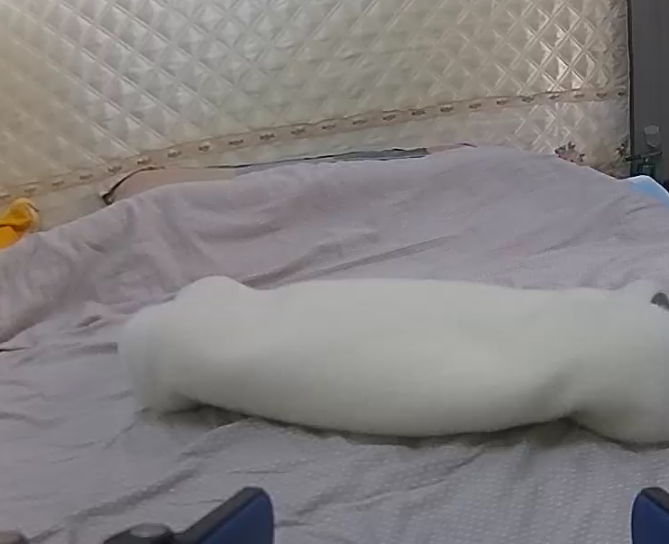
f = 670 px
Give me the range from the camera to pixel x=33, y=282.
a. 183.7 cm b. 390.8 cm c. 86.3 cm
c
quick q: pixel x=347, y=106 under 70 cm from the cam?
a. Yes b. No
b
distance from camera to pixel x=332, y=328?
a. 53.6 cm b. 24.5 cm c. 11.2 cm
a
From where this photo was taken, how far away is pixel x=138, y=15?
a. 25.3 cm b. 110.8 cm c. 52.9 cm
b
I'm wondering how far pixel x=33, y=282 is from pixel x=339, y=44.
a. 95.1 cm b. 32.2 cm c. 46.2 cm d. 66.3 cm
d
